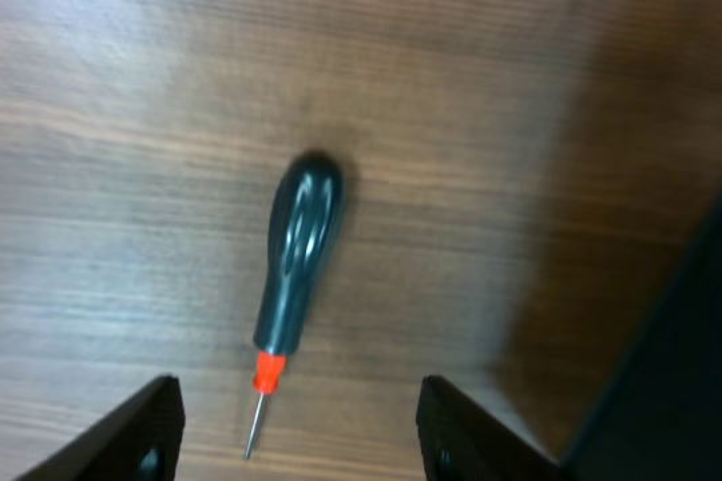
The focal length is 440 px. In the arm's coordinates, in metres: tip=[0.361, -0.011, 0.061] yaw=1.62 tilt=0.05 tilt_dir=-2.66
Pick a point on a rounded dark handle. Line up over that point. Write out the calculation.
Rounded dark handle: pixel (308, 211)
Going straight down, the gripper lands at: (305, 274)
Error right in the image ≈ 0.001 m
Error up in the image ≈ 0.024 m
Image right, in the arm's axes = (cos(yaw), sin(yaw)) = (cos(1.62), sin(1.62)) = (-0.049, 0.999)
Image up, in the arm's axes = (-sin(yaw), cos(yaw)) = (-0.999, -0.049)
Move = error right × image right + error up × image up = 0.001 × (-0.049, 0.999) + 0.024 × (-0.999, -0.049) = (-0.024, 0.000) m
New position = tip + move = (0.361, -0.011) + (-0.024, 0.000) = (0.337, -0.011) m
Length of the move = √((-0.024)² + 0.000²) = 0.024 m
Lined up before the move (within 0.02 m)? 0.024 ≥ 0.02, so no
